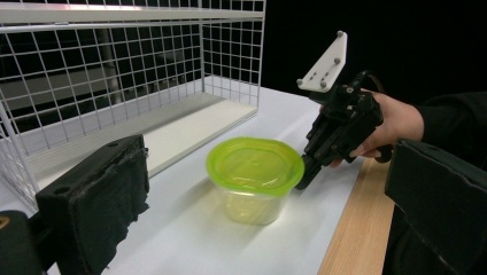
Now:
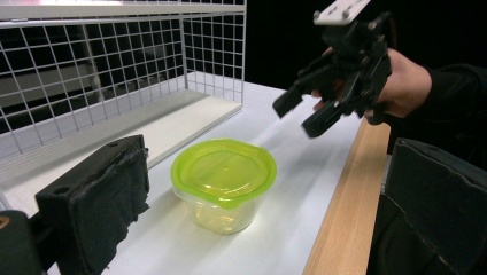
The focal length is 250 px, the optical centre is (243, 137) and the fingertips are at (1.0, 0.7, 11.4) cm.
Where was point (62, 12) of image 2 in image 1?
[92, 16]
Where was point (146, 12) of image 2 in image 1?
[168, 17]
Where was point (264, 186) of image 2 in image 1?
[291, 181]
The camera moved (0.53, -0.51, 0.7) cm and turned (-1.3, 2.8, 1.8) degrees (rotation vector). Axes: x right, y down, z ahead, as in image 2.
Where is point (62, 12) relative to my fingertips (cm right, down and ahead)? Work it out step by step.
Same point in image 1: (92, 16)
Lens distortion: small
Without the rotation = (92, 16) rotated by (1.3, -2.8, -1.8) degrees = (69, 10)
Disparity in x = 69 - 62 = 7 px, too small to triangulate
Estimated depth ≈ 20.5 cm
Right of the camera ≈ -15.0 cm
Down from the camera ≈ -10.5 cm
From the fingertips = (right, down, depth) - fingertips = (-15.0, -10.5, 20.5) - (1.0, 0.7, 11.4) = (-16.0, -11.2, 9.1) cm
Between the fingers? no
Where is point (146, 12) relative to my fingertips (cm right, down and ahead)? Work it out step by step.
Same point in image 1: (168, 17)
Lens distortion: small
Without the rotation = (168, 17) rotated by (1.3, -2.8, -1.8) degrees = (150, 11)
Disparity in x = 150 - 146 = 4 px, too small to triangulate
Estimated depth ≈ 27.3 cm
Right of the camera ≈ -10.7 cm
Down from the camera ≈ -13.9 cm
From the fingertips = (right, down, depth) - fingertips = (-10.7, -13.9, 27.3) - (1.0, 0.7, 11.4) = (-11.7, -14.6, 15.9) cm
Between the fingers? no
